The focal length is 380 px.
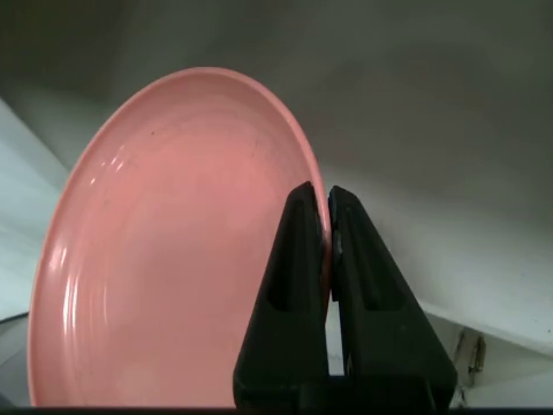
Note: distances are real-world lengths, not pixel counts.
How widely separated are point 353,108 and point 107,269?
0.23 metres

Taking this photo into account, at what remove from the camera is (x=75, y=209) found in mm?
196

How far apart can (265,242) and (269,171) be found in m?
0.03

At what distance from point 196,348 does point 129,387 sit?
0.132 ft

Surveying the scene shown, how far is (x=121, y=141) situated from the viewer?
0.18 metres

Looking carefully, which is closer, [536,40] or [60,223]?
[60,223]

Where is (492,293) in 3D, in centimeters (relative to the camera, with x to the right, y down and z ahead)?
(13.6, 5.4, 22.9)

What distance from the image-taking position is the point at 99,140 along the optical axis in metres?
0.19

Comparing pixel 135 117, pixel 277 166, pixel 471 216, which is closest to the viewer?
pixel 277 166

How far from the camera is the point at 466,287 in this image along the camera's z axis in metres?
0.23

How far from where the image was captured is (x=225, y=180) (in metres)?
0.16

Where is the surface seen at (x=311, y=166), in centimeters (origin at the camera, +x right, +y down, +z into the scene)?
(1.1, -1.3, 11.6)

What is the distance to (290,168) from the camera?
0.441 feet

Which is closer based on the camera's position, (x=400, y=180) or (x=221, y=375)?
(x=221, y=375)

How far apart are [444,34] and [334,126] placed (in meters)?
0.16

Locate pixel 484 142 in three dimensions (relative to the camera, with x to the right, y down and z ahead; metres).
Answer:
(0.164, -0.052, 0.288)

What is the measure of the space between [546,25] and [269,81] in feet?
0.91

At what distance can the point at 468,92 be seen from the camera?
315 millimetres

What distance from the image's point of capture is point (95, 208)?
7.67 inches

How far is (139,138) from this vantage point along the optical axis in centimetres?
18.1

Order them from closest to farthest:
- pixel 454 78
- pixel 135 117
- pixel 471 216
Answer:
pixel 135 117 < pixel 471 216 < pixel 454 78

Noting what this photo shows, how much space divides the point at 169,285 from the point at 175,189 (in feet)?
0.14

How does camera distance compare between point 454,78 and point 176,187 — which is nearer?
point 176,187
